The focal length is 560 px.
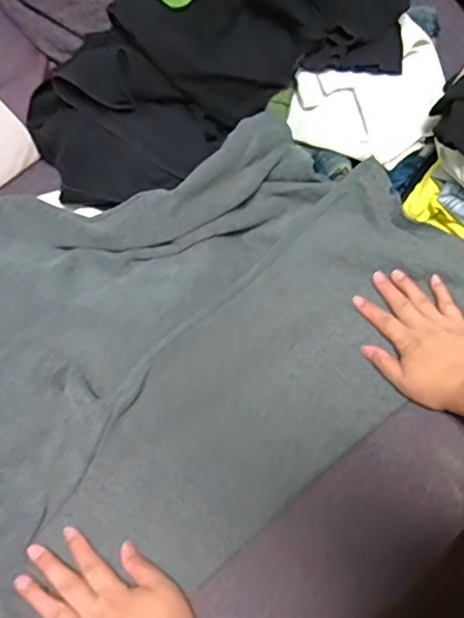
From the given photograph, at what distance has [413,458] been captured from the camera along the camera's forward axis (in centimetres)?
54.5

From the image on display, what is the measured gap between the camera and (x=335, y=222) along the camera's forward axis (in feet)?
2.200

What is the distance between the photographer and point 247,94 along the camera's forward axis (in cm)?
70.5

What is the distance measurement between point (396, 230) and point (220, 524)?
387 mm

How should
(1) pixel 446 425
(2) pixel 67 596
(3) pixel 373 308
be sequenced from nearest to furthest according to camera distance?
(2) pixel 67 596
(1) pixel 446 425
(3) pixel 373 308

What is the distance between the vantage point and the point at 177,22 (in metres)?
0.645

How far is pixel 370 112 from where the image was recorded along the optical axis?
2.254ft

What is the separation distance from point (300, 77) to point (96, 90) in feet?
0.793

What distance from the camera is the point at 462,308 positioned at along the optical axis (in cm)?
60.3

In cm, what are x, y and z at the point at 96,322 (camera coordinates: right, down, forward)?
(-12.8, 1.9, 58.4)

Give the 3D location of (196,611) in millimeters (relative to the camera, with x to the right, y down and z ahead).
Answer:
(-32, 280, 490)

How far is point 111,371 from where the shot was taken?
582mm

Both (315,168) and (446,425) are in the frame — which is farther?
(315,168)

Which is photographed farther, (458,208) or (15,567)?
(458,208)

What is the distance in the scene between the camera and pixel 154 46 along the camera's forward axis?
65.3 cm

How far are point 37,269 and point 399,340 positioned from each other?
375 mm

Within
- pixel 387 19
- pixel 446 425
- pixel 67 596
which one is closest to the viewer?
pixel 67 596

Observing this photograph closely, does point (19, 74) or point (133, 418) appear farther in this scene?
point (19, 74)

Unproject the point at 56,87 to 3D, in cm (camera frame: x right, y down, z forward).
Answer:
(-17.9, -22.7, 68.6)

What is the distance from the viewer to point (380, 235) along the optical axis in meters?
0.661

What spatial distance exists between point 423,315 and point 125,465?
1.167 feet

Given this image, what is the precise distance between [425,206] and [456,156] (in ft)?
0.256

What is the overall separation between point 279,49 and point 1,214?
35.8 cm
